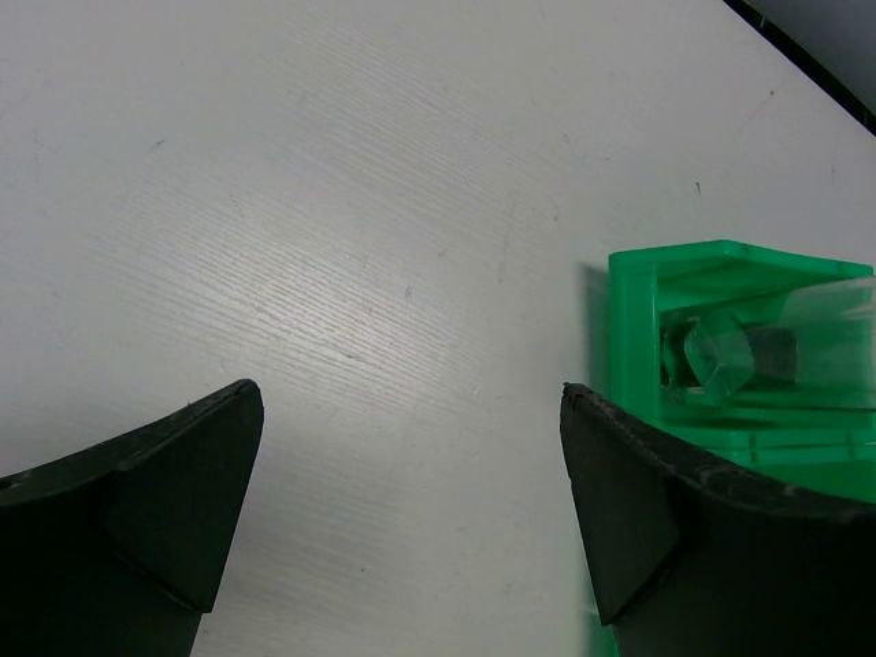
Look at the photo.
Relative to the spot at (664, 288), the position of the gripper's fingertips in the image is lower.
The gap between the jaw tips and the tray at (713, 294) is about 326mm.
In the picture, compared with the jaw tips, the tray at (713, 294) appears higher.
